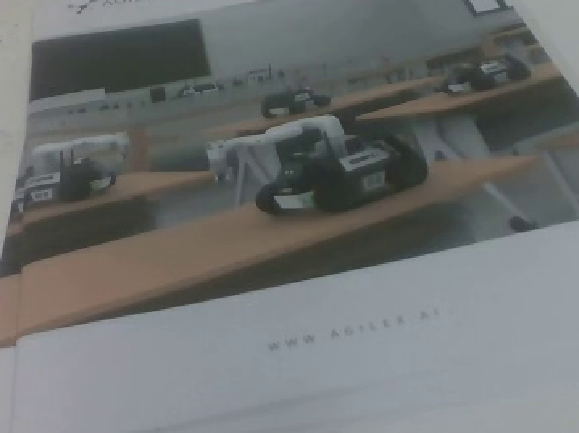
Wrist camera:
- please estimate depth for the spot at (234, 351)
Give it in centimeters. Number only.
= 30.5
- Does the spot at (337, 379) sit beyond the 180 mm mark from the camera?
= yes
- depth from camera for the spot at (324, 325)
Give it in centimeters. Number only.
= 30.7
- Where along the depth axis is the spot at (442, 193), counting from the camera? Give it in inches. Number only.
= 13.7
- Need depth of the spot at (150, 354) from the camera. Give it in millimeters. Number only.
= 309
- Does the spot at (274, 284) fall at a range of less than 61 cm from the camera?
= yes
